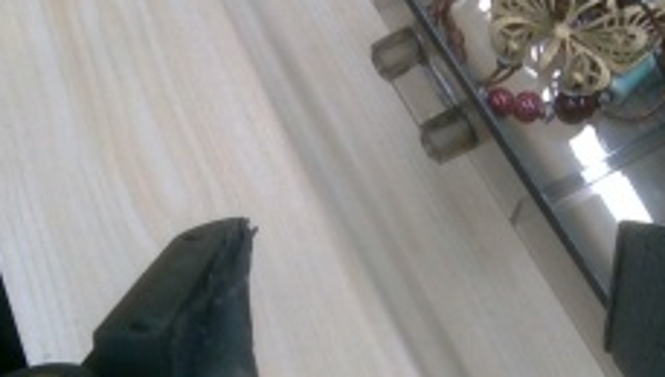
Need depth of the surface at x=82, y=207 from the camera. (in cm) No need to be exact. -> 22cm
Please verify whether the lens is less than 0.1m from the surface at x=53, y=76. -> no
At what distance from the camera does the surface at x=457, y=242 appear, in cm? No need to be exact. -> 21cm
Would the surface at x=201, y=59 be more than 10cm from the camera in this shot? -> yes
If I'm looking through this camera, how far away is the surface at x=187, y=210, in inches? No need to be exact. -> 9in
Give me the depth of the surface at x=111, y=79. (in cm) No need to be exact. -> 24cm
